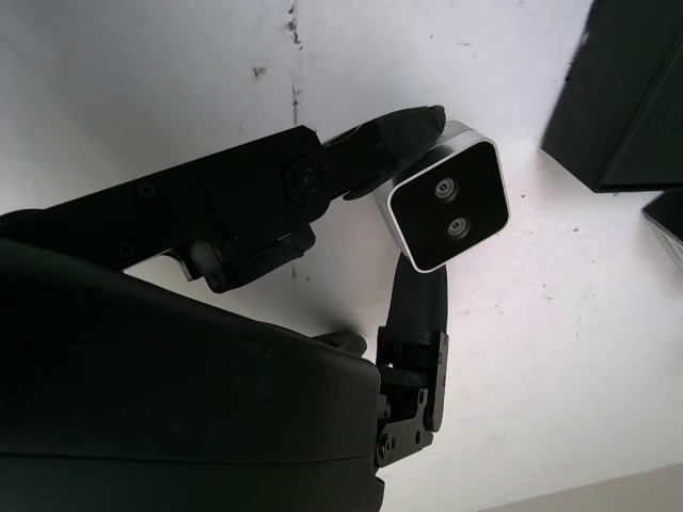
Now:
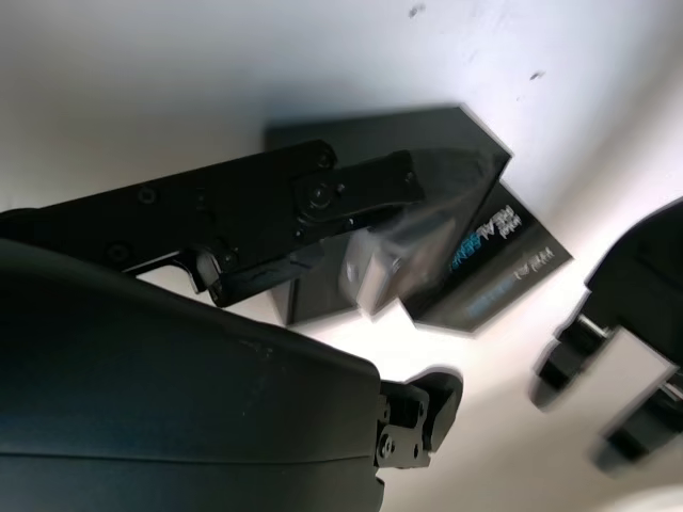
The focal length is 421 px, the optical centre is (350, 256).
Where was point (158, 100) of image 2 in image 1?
out of view
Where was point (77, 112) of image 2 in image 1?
out of view
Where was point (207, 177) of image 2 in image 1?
on the gripper
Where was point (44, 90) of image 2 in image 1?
out of view
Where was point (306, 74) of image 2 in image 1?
out of view
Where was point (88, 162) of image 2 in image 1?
out of view
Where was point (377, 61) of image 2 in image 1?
out of view
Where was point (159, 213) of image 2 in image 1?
on the gripper
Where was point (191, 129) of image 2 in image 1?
out of view
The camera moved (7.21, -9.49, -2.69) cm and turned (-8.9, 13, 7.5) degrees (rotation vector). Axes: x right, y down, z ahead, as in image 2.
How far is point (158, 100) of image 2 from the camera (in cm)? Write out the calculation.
Match in image 1: out of view, so can't triangulate
Estimated depth ≈ 12.8 cm
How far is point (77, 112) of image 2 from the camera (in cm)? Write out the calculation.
Match in image 1: out of view, so can't triangulate
Estimated depth ≈ 12.1 cm
